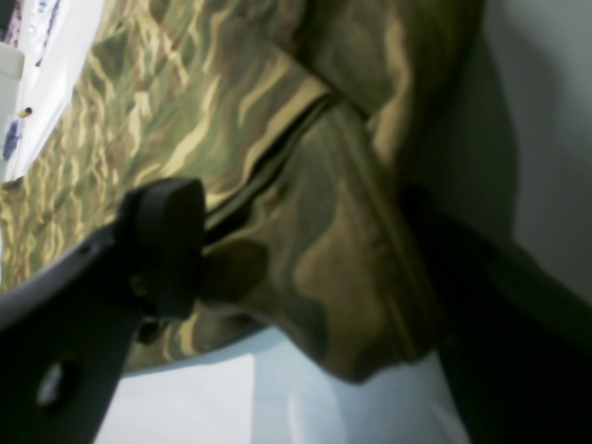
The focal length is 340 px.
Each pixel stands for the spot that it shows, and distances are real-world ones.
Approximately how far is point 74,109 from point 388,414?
0.475m

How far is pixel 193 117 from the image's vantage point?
0.665 ft

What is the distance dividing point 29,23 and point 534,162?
43.35 inches

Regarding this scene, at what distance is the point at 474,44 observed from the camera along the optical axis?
0.110 meters

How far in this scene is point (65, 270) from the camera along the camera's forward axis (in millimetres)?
68

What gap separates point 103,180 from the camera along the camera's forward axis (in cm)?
30.5

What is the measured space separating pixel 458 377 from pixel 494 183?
5.6 centimetres

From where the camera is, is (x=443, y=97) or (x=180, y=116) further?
(x=180, y=116)

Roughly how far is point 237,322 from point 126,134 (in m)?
0.221

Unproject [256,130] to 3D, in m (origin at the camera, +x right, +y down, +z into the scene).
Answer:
(-0.016, -0.038, 0.139)

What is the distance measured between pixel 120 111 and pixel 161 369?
23.3 cm

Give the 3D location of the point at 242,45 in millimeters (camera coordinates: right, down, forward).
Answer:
(-26, -84, 159)

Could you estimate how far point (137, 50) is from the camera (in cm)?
30.1

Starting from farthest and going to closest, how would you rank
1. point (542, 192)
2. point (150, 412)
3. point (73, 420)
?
1. point (150, 412)
2. point (542, 192)
3. point (73, 420)

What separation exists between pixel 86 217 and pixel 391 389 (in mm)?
321

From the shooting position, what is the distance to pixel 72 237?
33.7 centimetres

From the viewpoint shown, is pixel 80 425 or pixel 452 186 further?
pixel 452 186

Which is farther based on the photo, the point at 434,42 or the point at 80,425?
the point at 434,42

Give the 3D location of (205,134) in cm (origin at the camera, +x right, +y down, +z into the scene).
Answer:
(-5.0, -4.8, 18.5)

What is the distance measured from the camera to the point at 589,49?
0.296 feet

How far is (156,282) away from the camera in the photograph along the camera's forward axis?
0.268 ft

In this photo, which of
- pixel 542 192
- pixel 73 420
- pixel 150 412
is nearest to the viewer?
pixel 73 420

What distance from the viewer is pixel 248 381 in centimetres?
14.9
